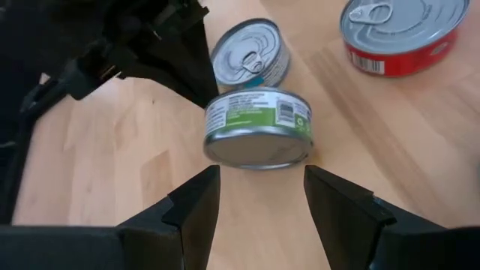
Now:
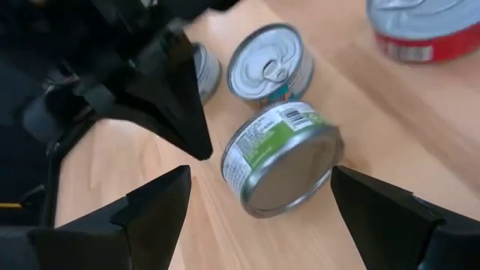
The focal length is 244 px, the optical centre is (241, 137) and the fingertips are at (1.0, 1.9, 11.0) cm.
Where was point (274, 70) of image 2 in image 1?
[253, 61]
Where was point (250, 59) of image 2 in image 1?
[234, 47]
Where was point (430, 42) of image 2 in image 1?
[384, 58]
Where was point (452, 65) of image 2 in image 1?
[400, 81]
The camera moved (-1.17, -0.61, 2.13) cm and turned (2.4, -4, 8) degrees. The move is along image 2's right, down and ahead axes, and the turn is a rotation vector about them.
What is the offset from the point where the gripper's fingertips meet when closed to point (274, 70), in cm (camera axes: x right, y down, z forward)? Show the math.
Same point in image 1: (253, 61)
Lens distortion: small
With the camera's turn undone = (253, 61) rotated by (-2.4, 4, -8) degrees = (260, 70)
Shift in x = 260 - 274 = -14 px
Pixels from centre = 260 - 241 = 19 px
Depth = (focal length * move right - pixels from centre * move ahead) / shift = (244 * (-1.17) - 19 * 2.13) / (-14) = (-285.48 - 40.47) / (-14) = -325.95 / (-14) = 23.3 cm
Right of the camera = (x - centre x) * depth / focal length = (274 - 241) * 23.3 / 244 = 3.2 cm
Down from the camera = (y - centre y) * depth / focal length = (70 - 137) * 23.3 / 244 = -6.4 cm
Offset = (right, down, depth) - fingertips = (3.2, -6.4, 23.3) - (1.0, 1.9, 11.0) = (2.2, -8.3, 12.3) cm
Is that point where the fingertips would close? no
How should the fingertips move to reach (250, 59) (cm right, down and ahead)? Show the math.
Same point in image 1: (234, 47)
Lens distortion: small, but the point shifts too little to triangulate reliably
Depth ≈ 25.1 cm
Right of the camera = (x - centre x) * depth / focal length = (250 - 241) * 25.1 / 244 = 0.9 cm
Down from the camera = (y - centre y) * depth / focal length = (59 - 137) * 25.1 / 244 = -8.0 cm
Offset = (right, down, depth) - fingertips = (0.9, -8.0, 25.1) - (1.0, 1.9, 11.0) = (-0.1, -9.9, 14.1) cm
Is that point where the fingertips would close? no
